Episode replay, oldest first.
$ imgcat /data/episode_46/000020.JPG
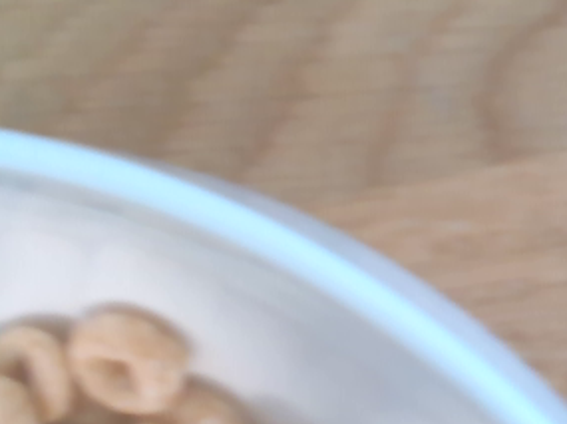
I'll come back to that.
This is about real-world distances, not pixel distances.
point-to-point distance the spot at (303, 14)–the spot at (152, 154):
26 millimetres
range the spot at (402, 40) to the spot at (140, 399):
56 millimetres
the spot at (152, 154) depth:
156 millimetres
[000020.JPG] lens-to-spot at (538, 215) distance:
150 millimetres
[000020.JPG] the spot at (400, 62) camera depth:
152 millimetres
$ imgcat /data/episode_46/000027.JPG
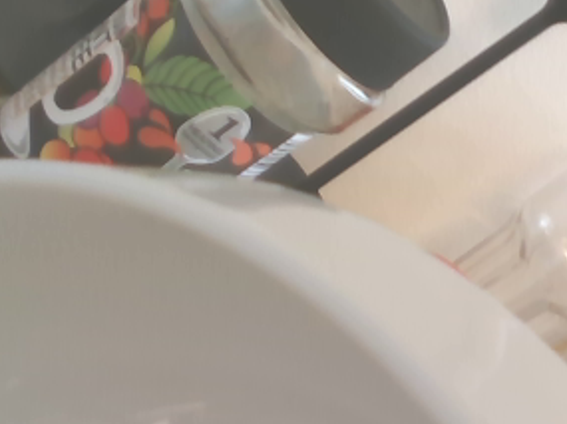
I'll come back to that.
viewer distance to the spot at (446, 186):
576 millimetres
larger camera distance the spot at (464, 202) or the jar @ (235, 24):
the spot at (464, 202)
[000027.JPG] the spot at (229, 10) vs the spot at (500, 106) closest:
the spot at (229, 10)
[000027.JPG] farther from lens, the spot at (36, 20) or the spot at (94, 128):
the spot at (36, 20)
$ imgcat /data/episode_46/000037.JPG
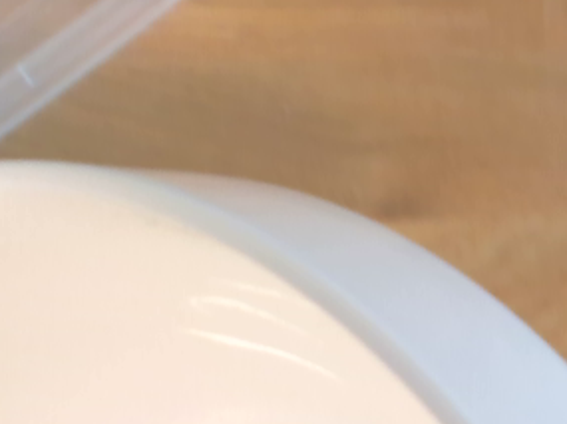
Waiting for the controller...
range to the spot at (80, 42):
357 millimetres
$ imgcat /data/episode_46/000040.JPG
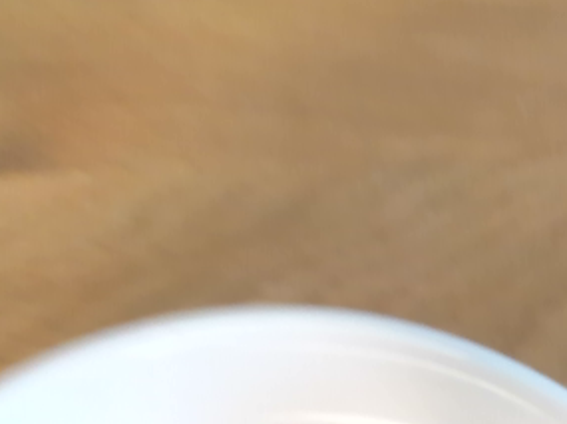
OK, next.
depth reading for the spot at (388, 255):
233 millimetres
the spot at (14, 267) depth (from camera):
247 millimetres
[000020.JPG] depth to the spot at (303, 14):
154 millimetres
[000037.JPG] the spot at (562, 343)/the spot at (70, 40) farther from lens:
the spot at (70, 40)
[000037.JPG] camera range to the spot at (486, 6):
334 millimetres
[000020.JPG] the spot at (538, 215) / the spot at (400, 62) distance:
26 millimetres
